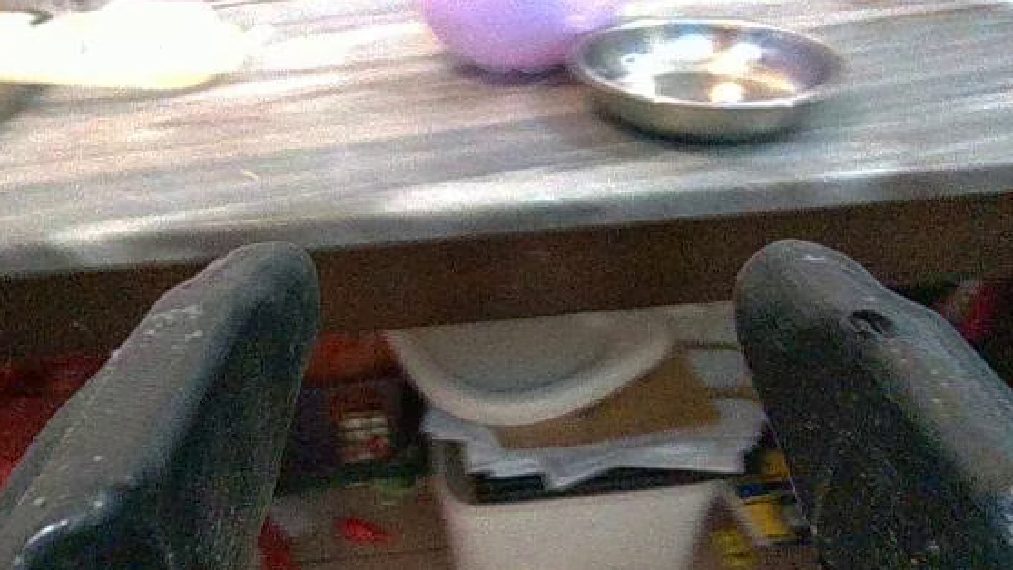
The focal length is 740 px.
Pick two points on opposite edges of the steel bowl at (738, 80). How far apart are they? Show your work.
Actual span ≈ 12.2 cm
Endpoints: (583, 80), (832, 80)
Span in the image = 832 - 583 = 249 px
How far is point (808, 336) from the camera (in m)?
0.081
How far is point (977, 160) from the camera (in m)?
0.332
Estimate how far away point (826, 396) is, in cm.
7.7
